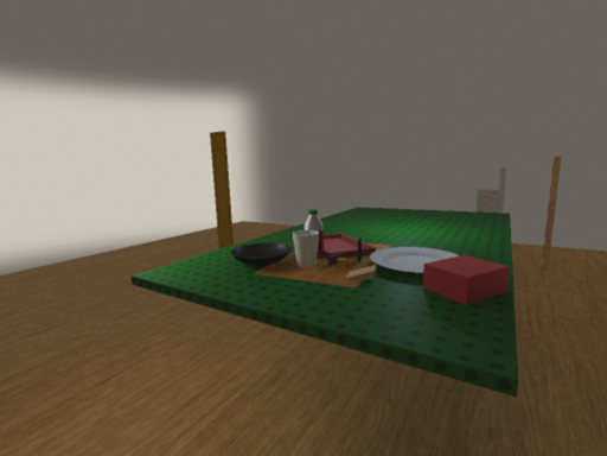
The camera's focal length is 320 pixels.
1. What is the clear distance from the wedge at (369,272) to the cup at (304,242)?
approximately 111mm
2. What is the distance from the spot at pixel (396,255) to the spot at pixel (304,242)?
approximately 309mm
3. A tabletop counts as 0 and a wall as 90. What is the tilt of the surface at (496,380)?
approximately 89 deg
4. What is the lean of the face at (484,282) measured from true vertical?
approximately 0 deg
